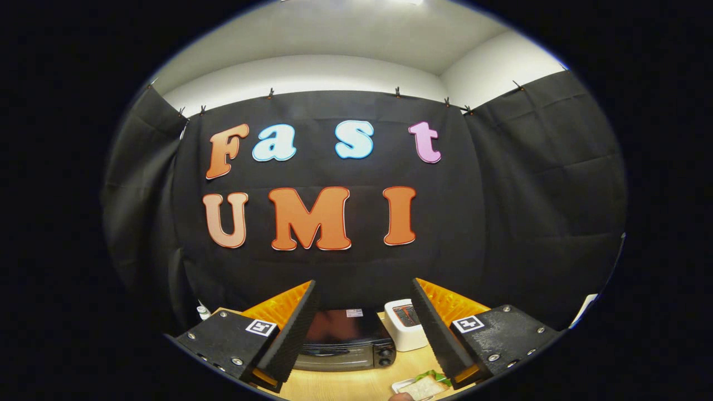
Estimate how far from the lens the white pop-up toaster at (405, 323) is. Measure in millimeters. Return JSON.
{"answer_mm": 420}

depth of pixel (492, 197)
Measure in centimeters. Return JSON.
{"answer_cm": 83.3}

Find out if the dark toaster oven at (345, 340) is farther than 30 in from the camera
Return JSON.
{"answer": false}

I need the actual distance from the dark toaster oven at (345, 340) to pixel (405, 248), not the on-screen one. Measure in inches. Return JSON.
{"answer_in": 21.7}

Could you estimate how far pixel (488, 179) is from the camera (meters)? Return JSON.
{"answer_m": 0.854}

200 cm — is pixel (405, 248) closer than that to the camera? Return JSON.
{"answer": true}

